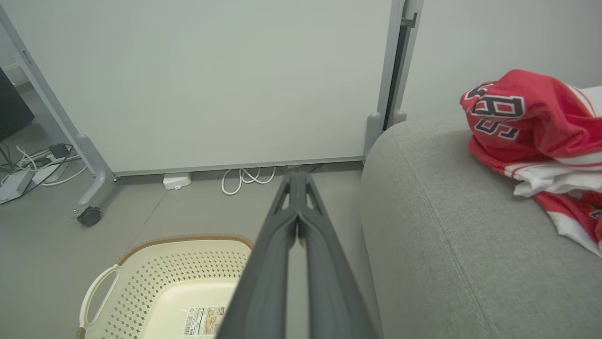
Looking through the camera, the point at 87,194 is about 73 cm away.
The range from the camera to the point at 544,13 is 52 cm.
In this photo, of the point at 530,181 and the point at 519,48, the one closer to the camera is the point at 530,181.
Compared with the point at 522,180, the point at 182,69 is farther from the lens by 35 cm.
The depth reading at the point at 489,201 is 25 cm.
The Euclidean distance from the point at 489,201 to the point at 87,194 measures 102 cm.
